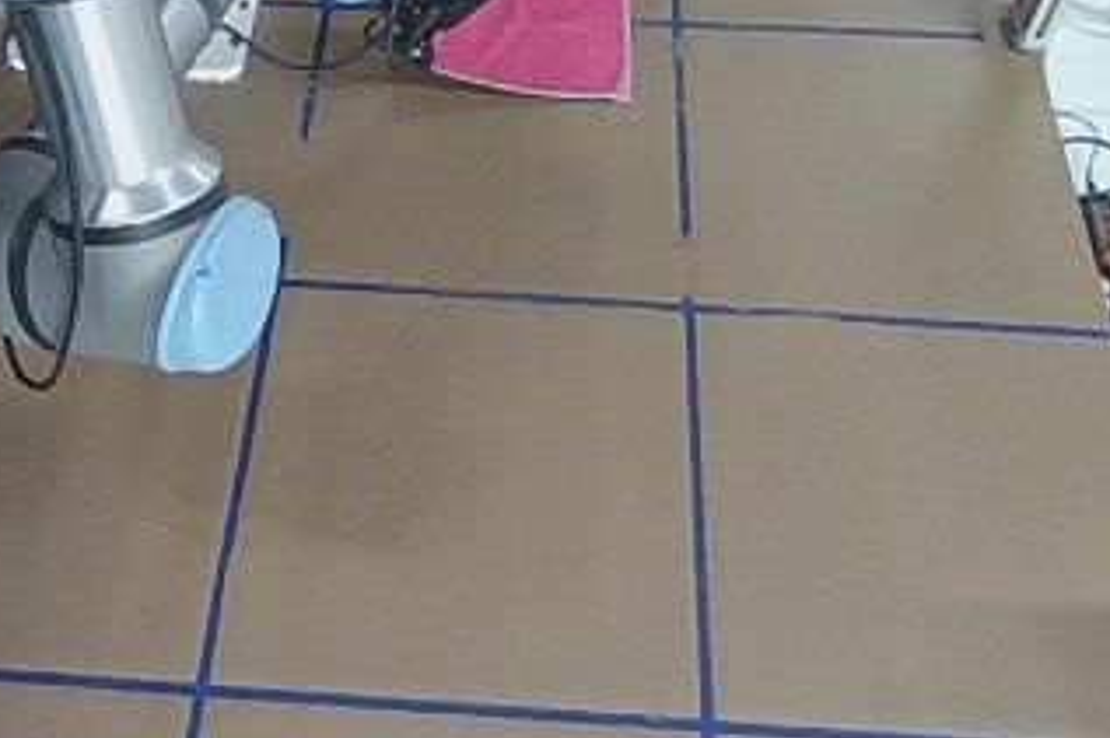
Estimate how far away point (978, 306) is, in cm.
123.5
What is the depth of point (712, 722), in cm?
100.5
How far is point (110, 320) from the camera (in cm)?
82.5
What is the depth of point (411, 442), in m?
1.15
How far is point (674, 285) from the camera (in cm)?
125.4
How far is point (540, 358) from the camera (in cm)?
120.0
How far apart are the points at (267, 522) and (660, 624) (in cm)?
33.9
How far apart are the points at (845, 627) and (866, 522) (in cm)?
10.1
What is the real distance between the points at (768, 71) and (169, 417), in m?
0.75
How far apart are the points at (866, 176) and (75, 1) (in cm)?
89.0
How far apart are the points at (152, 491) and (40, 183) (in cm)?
33.8
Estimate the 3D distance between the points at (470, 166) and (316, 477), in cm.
39.1
